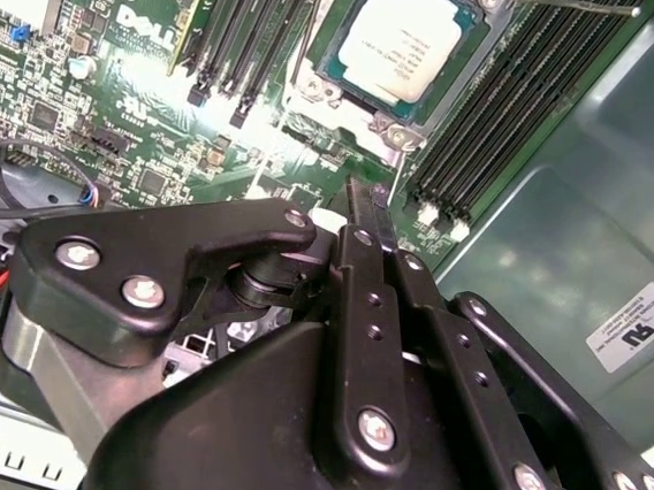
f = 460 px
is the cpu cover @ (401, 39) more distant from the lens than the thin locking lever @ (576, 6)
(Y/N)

Y

